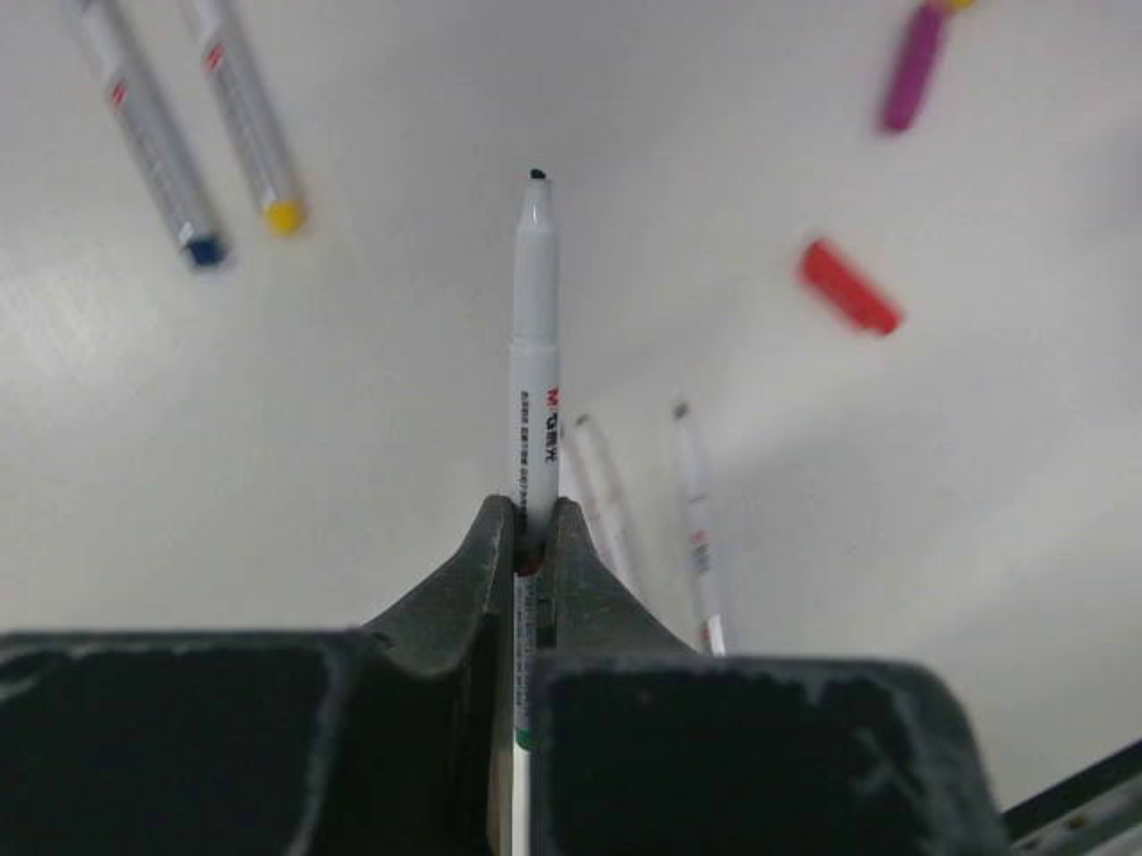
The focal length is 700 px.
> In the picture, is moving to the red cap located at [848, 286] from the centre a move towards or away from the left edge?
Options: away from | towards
away from
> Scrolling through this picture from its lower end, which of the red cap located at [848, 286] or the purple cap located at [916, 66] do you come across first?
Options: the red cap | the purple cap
the red cap
